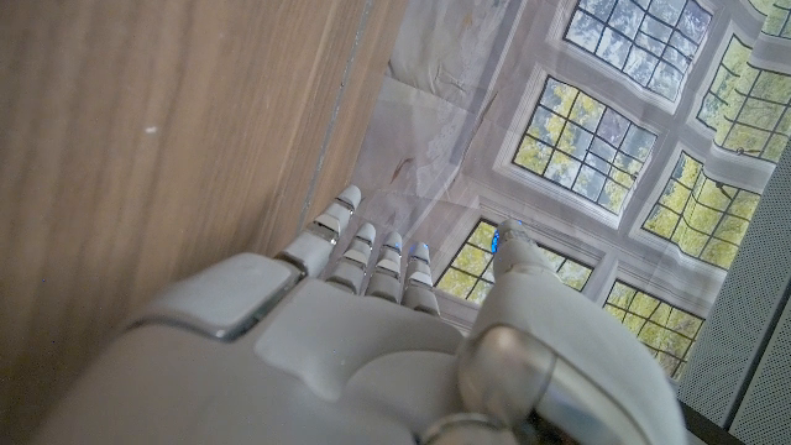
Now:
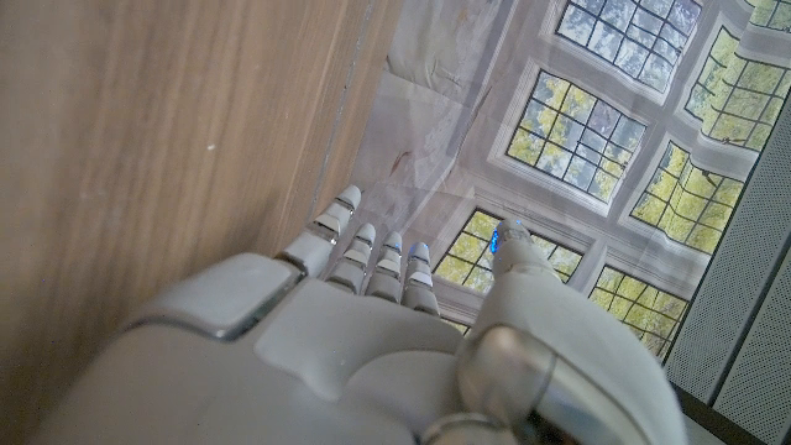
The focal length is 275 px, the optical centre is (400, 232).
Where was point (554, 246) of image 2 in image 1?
[562, 259]
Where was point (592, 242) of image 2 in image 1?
[603, 256]
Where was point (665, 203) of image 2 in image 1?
[678, 215]
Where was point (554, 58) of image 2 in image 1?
[562, 64]
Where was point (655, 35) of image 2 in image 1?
[664, 42]
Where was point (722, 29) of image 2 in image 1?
[733, 37]
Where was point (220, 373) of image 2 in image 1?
on the gripper
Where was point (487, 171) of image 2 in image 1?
[493, 179]
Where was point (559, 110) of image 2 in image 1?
[567, 118]
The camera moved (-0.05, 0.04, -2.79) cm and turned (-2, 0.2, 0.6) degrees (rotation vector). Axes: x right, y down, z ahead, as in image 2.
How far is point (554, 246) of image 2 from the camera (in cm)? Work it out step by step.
Match in image 1: (562, 259)
Lens distortion: small
Corrected for the turn = (562, 259) rotated by (2, -0.2, -0.6) degrees = (560, 248)
Parallax in x = 560 - 554 = 6 px, too small to triangulate
Depth ~ 60.8 cm
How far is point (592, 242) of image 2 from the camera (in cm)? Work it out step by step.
Match in image 1: (603, 256)
Lens distortion: small
Corrected for the turn = (603, 256) rotated by (2, -0.2, -0.6) degrees = (601, 244)
Parallax in x = 601 - 592 = 9 px, too small to triangulate
Depth ~ 61.8 cm
